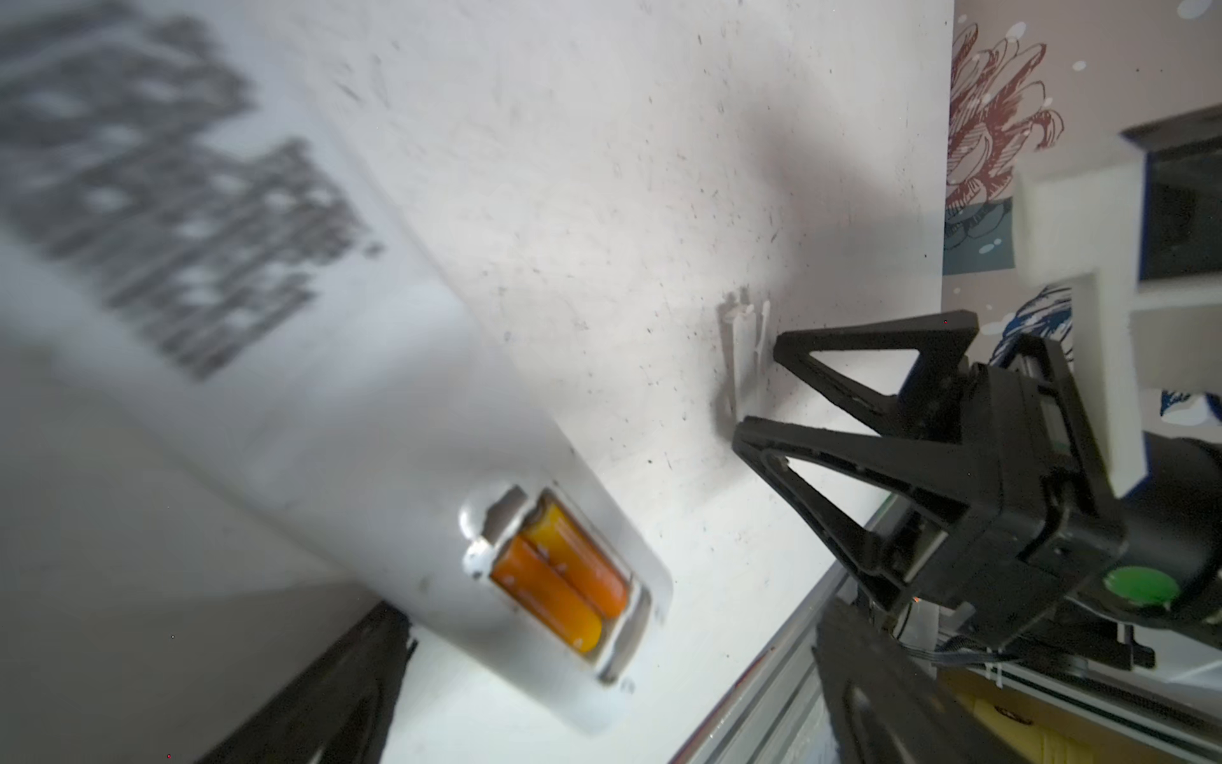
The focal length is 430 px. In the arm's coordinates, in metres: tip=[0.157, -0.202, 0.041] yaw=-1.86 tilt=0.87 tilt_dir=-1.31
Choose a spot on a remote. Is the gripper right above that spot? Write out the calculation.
Remote: pixel (370, 424)
Where the gripper would land: (566, 597)
Offset right in the picture ≈ -0.041 m
Offset up in the picture ≈ 0.044 m
Picture right, in the arm's axes = (cos(yaw), sin(yaw)) = (cos(-1.86), sin(-1.86)) = (-0.285, -0.958)
Picture up, in the arm's axes = (-sin(yaw), cos(yaw)) = (0.958, -0.285)
Move = offset right × picture right + offset up × picture up = -0.041 × (-0.285, -0.958) + 0.044 × (0.958, -0.285) = (0.054, 0.027) m
Goal = tip + move = (0.157, -0.202) + (0.054, 0.027) = (0.211, -0.175) m
Length of the move = √(0.054² + 0.027²) = 0.060 m
Lined up (within 0.02 m)? 0.060 ≥ 0.02, so no
